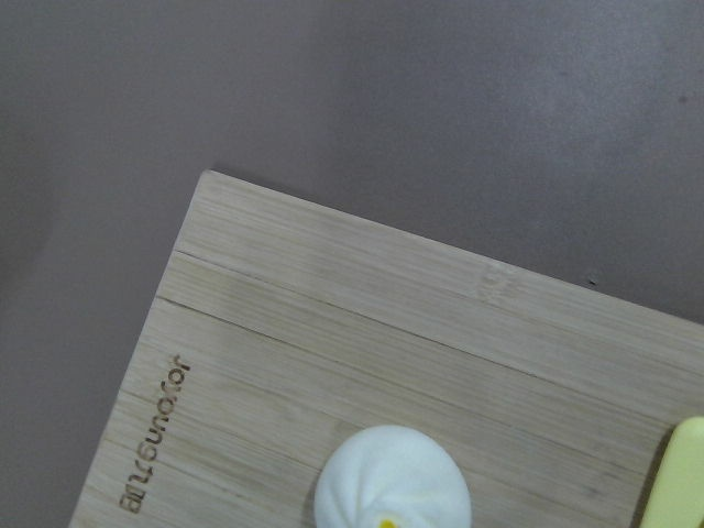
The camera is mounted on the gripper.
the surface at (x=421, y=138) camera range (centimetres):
24.9
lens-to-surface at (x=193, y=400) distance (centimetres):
23.1
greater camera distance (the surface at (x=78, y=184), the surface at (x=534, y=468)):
surface at (x=78, y=184)
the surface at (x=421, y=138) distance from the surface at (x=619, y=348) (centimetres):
13.0
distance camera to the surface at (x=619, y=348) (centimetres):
21.2
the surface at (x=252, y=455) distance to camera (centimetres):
22.5
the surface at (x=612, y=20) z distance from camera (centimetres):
24.6
